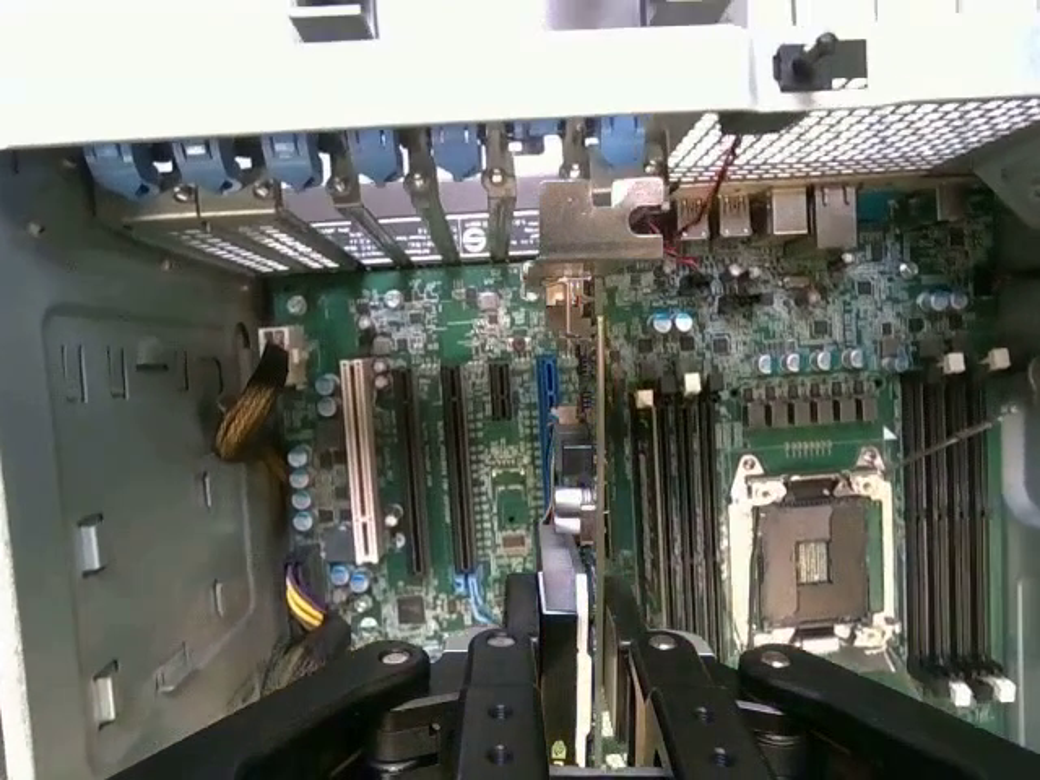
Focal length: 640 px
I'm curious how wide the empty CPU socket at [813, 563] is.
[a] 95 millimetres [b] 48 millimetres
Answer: b
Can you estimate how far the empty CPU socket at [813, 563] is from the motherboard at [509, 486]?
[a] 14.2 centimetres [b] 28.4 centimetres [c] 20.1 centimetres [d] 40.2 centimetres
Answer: a
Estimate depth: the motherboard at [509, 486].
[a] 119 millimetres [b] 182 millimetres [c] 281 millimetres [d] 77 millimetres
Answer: c
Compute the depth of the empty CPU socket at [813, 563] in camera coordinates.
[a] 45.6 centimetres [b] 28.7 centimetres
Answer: b
